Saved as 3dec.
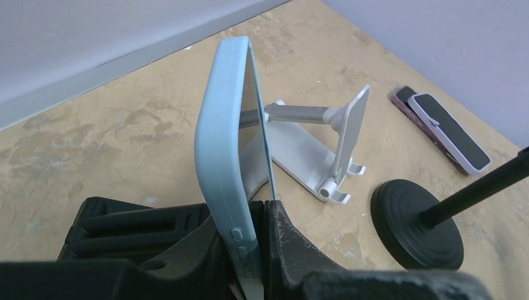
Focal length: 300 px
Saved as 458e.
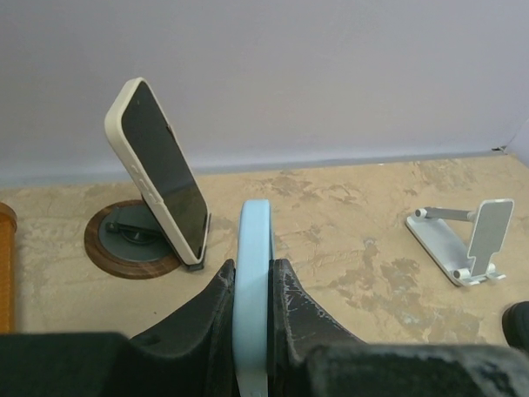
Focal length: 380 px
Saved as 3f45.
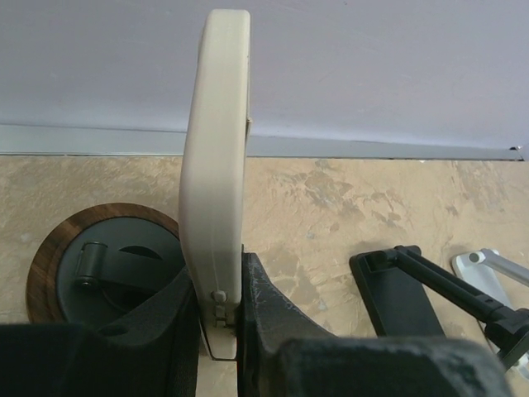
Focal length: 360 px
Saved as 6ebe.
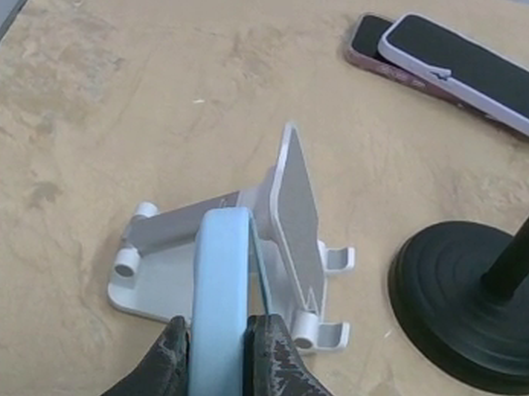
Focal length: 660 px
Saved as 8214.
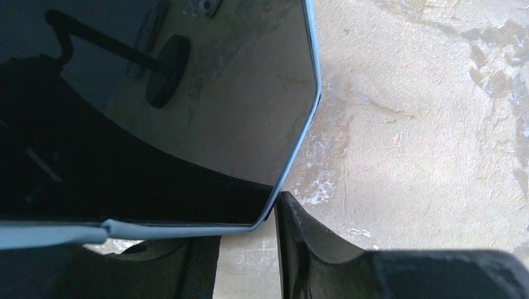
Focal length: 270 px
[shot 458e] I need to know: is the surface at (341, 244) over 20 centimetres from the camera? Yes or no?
Yes.
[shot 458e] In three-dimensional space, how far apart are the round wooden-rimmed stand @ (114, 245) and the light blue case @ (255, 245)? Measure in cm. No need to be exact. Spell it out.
Twenty-three centimetres.
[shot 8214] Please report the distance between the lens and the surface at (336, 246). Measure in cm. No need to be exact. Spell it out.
Eight centimetres.
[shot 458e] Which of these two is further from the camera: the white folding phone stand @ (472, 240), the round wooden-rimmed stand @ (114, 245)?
The white folding phone stand.
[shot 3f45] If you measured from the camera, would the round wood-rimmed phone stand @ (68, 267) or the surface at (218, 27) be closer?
The surface at (218, 27).
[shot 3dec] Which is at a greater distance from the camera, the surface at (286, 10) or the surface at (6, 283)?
The surface at (286, 10).
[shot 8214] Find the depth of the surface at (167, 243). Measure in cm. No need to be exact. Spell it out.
Eight centimetres.
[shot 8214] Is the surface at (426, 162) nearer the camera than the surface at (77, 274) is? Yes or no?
No.
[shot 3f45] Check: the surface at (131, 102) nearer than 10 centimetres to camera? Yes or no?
No.
